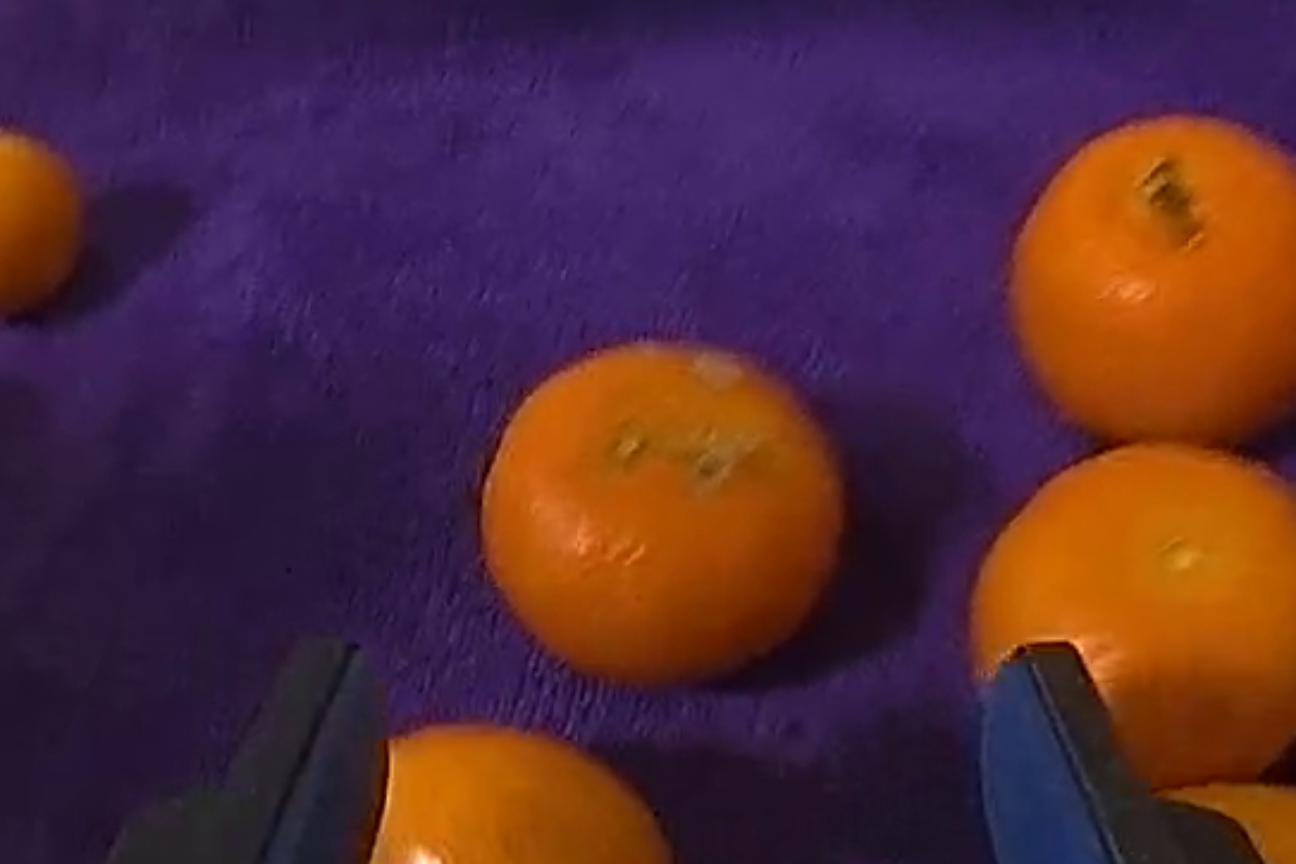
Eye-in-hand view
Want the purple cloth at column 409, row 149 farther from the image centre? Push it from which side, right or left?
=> Right.
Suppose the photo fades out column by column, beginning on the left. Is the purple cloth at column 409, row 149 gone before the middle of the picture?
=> Yes.
